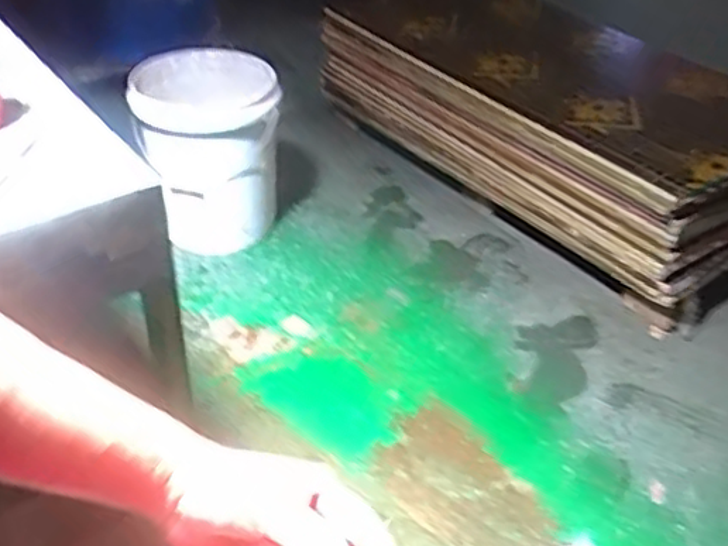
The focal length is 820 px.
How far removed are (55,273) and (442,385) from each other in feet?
3.056

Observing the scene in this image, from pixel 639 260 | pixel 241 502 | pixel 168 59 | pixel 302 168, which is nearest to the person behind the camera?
pixel 241 502

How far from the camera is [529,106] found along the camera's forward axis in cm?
179.9

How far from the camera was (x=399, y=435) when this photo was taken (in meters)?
1.468

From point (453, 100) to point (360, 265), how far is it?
1.458 feet

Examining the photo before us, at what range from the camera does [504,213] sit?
6.389 ft

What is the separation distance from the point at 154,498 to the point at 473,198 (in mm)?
1622

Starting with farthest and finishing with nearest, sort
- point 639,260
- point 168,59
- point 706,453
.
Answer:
point 168,59 > point 639,260 > point 706,453

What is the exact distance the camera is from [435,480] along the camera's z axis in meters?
1.377

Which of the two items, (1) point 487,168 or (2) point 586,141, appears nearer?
(2) point 586,141

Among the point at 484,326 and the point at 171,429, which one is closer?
the point at 171,429

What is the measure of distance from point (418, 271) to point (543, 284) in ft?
0.902

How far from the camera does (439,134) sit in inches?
76.96

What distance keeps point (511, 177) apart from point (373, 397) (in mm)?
613

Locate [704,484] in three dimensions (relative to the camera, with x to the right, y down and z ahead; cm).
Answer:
(58.2, 36.1, 138.4)

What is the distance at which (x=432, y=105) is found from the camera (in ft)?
6.387

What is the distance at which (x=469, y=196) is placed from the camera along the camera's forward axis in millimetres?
1996

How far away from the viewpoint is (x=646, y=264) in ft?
5.256

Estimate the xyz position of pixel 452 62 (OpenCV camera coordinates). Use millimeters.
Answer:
(204, -487, 1899)

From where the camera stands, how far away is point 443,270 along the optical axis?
1.814m

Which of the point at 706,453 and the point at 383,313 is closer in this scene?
the point at 706,453

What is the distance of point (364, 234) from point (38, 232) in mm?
1196

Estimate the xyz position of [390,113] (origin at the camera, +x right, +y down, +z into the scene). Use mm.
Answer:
(66, -405, 2084)
